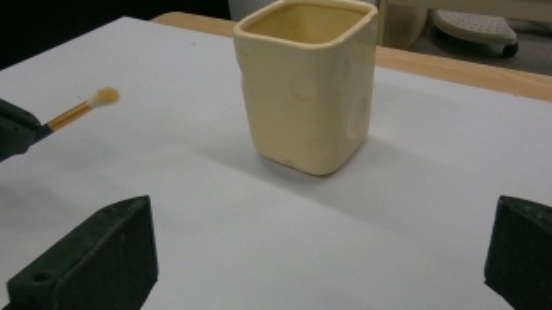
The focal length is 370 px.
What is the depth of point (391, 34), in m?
1.55
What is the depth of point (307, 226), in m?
0.26
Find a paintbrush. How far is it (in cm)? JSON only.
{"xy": [104, 97], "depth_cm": 24.1}
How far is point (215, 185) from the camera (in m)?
0.30
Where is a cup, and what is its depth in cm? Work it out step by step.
Pixel: (302, 119)
Edges: (242, 79), (370, 89)
Apparent size = sqrt((370 - 242)**2 + (89 - 79)**2) = 128 px
Actual size ~ 9.4 cm
Distance = focal length * actual size / apparent size = 370 * 9.4 / 128 = 27.2 cm
